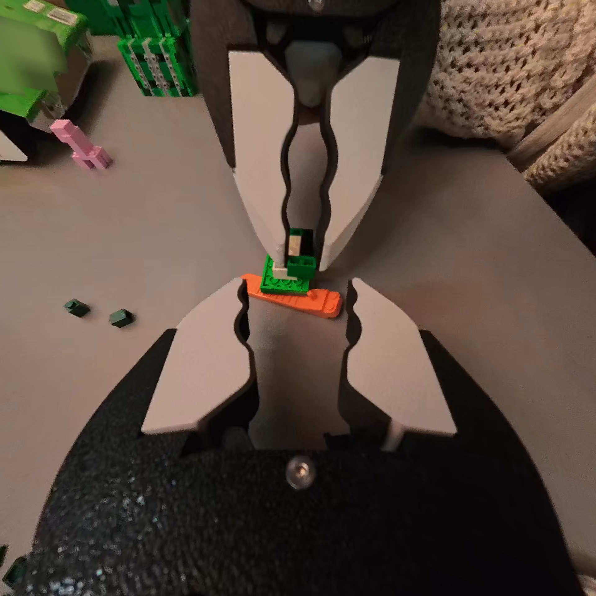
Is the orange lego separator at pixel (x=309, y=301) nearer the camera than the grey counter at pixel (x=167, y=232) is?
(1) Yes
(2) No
1

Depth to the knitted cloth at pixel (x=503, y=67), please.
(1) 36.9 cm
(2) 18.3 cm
2

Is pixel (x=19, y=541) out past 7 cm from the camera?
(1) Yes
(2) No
1

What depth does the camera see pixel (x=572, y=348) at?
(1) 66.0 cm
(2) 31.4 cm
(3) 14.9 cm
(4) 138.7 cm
3

